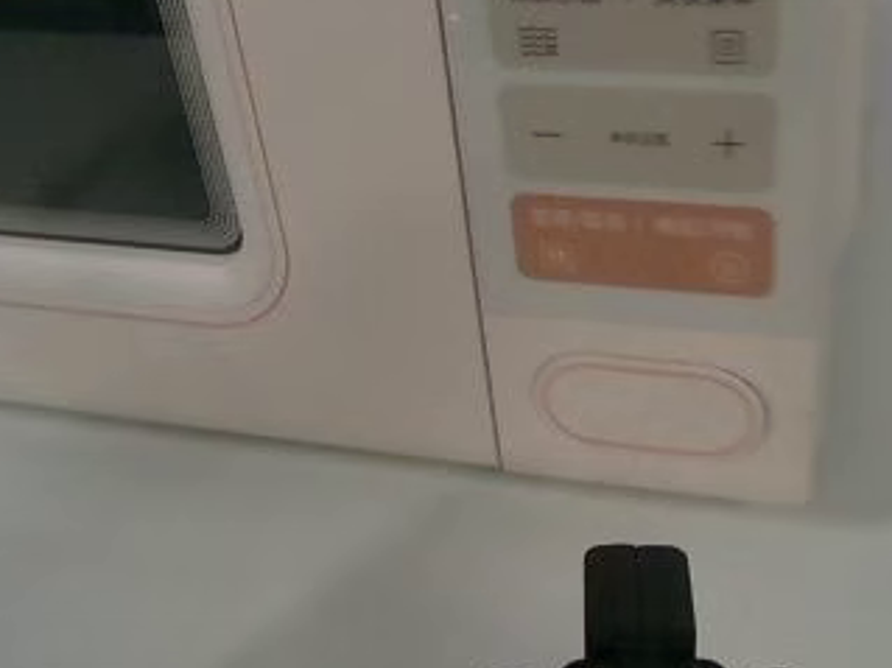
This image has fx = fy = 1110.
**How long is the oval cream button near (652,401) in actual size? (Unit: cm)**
5.8 cm

